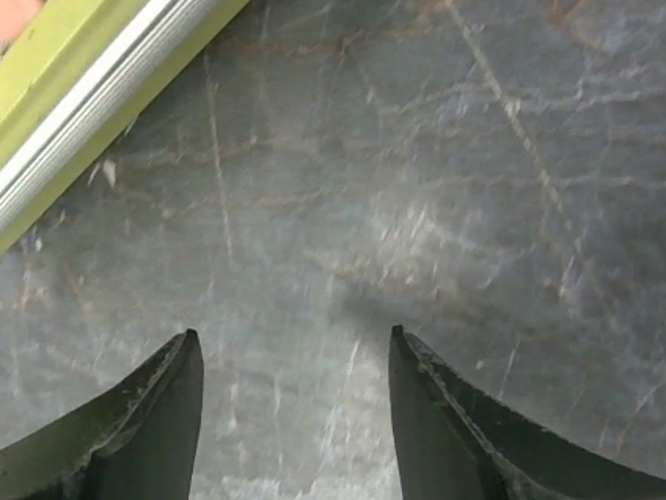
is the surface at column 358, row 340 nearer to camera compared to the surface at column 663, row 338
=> No.
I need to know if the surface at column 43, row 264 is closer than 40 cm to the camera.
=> Yes.
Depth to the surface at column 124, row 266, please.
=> 21.7 cm.
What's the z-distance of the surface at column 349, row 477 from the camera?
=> 18.5 cm.
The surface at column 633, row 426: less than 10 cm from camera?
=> No.
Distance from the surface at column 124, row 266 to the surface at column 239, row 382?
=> 5.5 cm.
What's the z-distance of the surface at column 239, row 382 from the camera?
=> 20.0 cm.
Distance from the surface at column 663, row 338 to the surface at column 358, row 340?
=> 7.3 cm.
